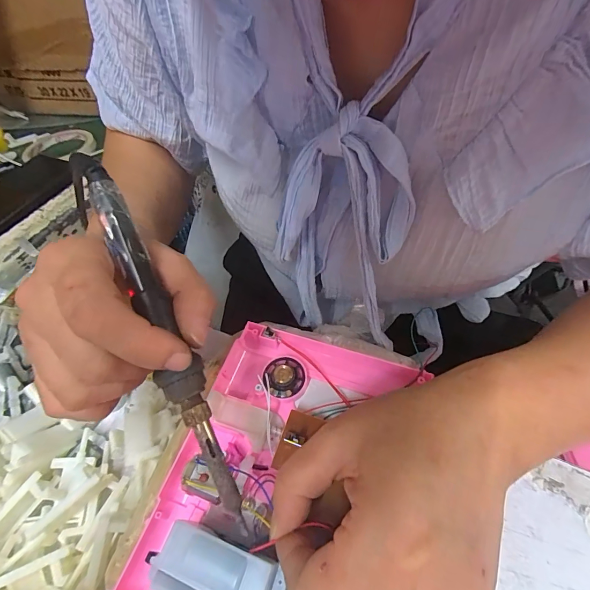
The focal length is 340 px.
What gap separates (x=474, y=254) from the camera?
218 millimetres

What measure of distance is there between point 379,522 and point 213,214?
537mm

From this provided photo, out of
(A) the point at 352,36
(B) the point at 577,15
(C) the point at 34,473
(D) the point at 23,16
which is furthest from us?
(D) the point at 23,16

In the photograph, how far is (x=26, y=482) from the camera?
0.203 metres

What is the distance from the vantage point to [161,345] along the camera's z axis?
14.2 cm

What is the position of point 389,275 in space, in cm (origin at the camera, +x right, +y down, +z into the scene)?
(6.7, -1.3, 24.4)

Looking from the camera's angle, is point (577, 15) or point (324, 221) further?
point (324, 221)

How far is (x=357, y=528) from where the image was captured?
11.9cm

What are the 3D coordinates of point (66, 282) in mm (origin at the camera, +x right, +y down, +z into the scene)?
(-90, -5, 136)

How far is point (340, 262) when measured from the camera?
0.258m

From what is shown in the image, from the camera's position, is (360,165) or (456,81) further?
(360,165)

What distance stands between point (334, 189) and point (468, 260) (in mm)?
98

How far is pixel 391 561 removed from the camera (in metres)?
0.110

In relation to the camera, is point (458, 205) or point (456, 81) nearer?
point (456, 81)

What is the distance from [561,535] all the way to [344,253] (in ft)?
0.707

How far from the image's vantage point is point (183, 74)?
0.749 ft

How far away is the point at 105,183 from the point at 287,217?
0.327 feet

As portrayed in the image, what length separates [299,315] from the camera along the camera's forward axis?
1.130 ft

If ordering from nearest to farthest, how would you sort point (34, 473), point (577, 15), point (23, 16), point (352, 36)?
point (577, 15), point (352, 36), point (34, 473), point (23, 16)

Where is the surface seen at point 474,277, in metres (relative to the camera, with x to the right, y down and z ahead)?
(0.122, -0.012, 0.235)

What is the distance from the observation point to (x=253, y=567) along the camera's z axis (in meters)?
0.147

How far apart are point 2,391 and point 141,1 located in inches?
10.76

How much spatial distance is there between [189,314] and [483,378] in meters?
0.145
